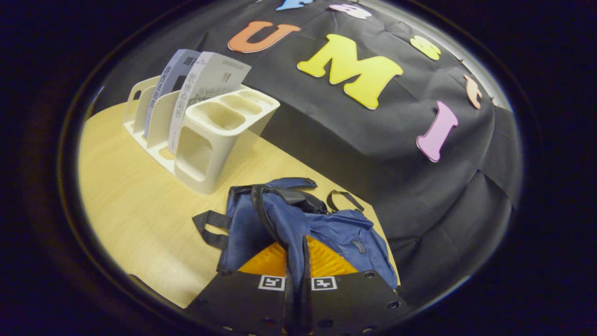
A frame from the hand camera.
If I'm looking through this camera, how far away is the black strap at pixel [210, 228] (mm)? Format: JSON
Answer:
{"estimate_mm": 193}
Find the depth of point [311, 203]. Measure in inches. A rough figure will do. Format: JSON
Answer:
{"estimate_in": 12}
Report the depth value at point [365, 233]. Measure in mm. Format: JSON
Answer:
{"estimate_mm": 329}
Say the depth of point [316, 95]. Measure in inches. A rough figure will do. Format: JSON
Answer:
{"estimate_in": 19}
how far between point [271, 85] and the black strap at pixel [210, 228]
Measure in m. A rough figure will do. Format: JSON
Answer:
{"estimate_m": 0.60}
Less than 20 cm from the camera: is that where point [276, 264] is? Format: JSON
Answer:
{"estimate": true}
